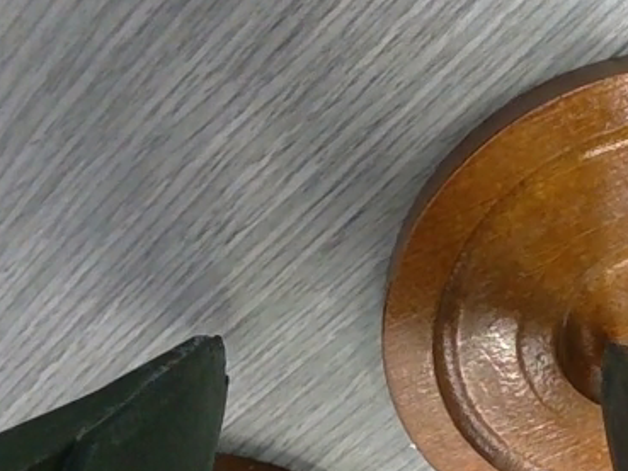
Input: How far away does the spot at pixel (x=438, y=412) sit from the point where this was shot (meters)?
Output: 0.150 m
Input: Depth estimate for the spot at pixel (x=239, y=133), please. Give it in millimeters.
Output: 141 mm
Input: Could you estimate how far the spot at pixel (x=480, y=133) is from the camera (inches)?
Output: 5.1 in
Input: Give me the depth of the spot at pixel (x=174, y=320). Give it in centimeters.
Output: 16.1 cm
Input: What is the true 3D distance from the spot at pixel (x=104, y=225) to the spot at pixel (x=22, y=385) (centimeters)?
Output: 4.7 cm
